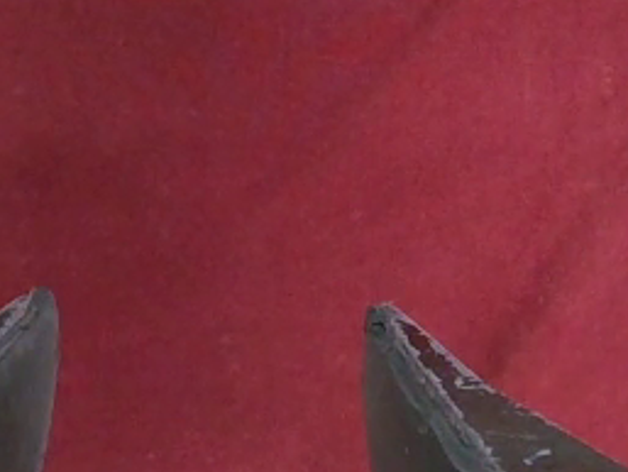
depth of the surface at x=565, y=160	30.9 centimetres
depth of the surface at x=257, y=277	27.1 centimetres
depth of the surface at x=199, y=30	24.6 centimetres
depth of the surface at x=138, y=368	26.2 centimetres
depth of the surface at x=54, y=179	23.9 centimetres
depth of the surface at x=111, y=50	23.7 centimetres
